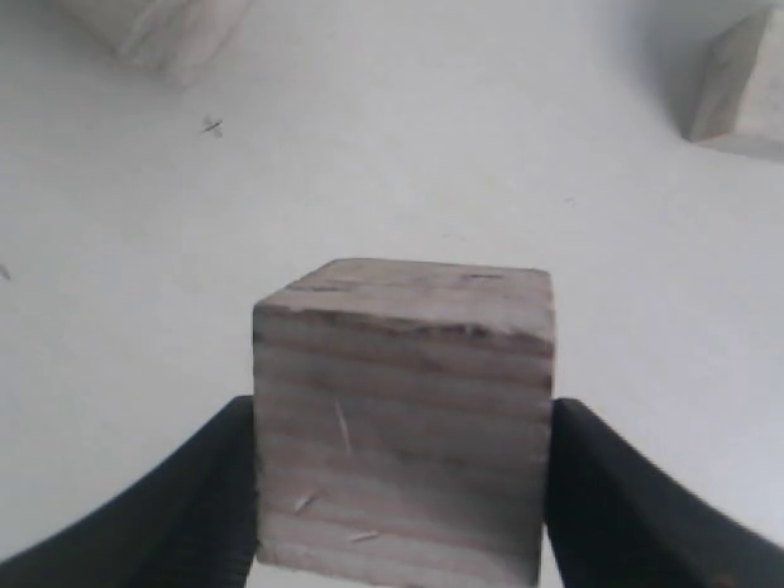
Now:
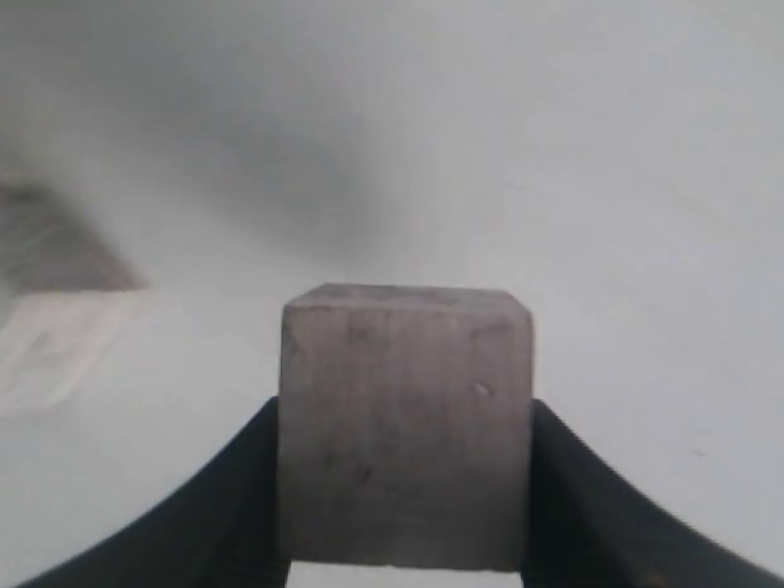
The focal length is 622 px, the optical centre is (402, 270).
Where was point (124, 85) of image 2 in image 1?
out of view
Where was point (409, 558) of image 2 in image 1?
on the gripper
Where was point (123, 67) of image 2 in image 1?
out of view
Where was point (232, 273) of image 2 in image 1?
[430, 53]
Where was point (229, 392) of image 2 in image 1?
[431, 150]
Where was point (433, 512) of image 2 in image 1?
on the gripper
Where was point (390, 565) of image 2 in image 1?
on the gripper
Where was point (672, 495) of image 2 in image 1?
[762, 179]
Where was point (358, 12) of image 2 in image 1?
out of view
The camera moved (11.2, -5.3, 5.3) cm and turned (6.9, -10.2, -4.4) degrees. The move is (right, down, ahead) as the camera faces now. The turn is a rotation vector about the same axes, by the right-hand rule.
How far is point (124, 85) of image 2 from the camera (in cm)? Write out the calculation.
In image 1: out of view, so can't triangulate
Depth ≈ 19.6 cm
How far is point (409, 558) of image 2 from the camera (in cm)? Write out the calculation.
In image 1: it moves with the camera, so can't triangulate
Depth ≈ 8.4 cm
